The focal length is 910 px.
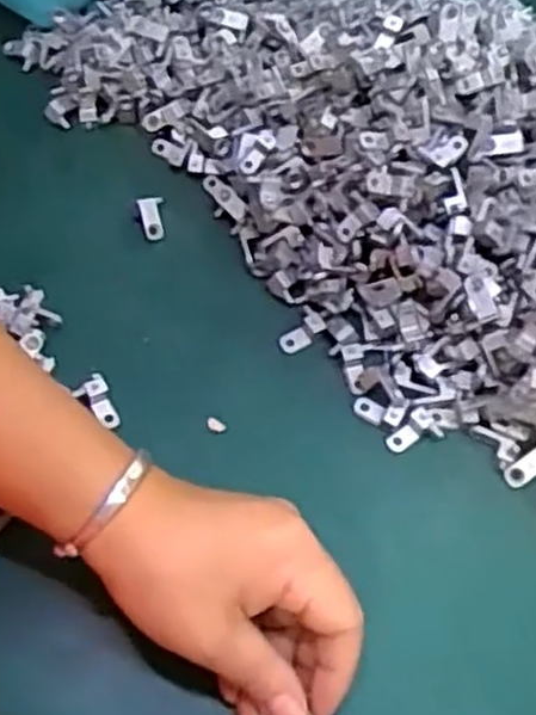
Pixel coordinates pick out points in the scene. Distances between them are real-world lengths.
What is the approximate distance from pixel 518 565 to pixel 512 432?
0.059m

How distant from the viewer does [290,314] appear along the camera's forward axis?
46.4cm

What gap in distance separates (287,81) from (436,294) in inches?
6.13

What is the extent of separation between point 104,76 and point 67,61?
3.1 cm

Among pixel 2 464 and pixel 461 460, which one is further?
pixel 461 460

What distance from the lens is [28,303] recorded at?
0.447 meters

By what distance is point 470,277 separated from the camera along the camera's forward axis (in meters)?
0.428

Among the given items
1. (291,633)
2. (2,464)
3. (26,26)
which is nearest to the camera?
(2,464)

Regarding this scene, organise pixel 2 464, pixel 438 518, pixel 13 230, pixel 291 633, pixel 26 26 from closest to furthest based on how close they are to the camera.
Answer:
pixel 2 464
pixel 291 633
pixel 438 518
pixel 13 230
pixel 26 26

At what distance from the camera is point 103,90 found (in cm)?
51.6

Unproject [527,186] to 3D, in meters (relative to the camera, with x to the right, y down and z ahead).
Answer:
(0.128, -0.085, 0.447)

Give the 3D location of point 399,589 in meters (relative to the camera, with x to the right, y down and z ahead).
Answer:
(0.058, 0.102, 0.414)

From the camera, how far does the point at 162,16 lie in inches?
20.93

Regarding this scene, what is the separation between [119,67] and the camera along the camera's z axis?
1.683ft

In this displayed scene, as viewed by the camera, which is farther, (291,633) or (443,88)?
(443,88)

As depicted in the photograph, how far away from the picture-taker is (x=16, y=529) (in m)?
0.400

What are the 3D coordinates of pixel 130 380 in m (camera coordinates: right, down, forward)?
(-0.067, 0.011, 0.438)

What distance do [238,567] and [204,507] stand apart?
2.7 centimetres

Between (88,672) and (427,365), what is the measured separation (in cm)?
20.5

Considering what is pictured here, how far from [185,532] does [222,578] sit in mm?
21

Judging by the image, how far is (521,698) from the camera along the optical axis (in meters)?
0.389

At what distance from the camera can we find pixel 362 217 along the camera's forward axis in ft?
1.477

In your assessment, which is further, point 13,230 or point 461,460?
point 13,230
